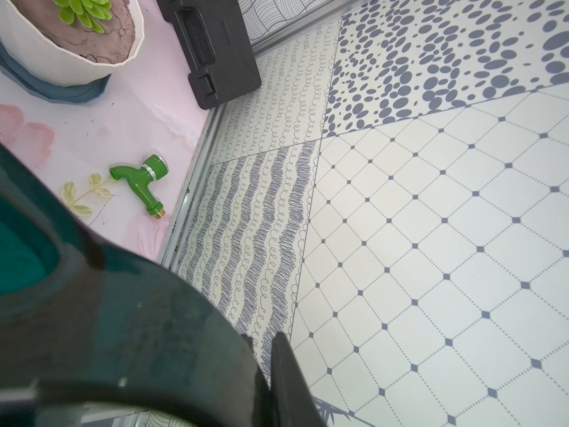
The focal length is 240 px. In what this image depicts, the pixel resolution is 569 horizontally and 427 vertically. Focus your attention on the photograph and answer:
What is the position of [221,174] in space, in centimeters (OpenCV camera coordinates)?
(-15.5, -8.8, 55.8)

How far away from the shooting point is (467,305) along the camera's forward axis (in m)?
0.257

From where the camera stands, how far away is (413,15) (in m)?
0.442

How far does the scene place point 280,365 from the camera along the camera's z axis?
0.076 metres

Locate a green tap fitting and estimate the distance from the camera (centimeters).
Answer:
[139,180], 37.5 centimeters

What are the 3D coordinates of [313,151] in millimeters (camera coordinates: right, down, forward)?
(49, -105, 435)

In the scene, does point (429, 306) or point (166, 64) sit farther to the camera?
point (166, 64)

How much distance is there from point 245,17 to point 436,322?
723mm

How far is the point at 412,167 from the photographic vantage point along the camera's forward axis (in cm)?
33.6

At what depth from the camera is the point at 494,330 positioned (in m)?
0.242

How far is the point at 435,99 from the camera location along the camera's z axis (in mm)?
357

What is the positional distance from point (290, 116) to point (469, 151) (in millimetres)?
309

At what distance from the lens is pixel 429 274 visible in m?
0.281

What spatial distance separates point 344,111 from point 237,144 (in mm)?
260

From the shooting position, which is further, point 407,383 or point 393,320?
point 393,320

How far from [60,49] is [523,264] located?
485mm

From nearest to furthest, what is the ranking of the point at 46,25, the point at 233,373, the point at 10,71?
1. the point at 233,373
2. the point at 46,25
3. the point at 10,71

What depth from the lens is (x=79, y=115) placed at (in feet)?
1.052
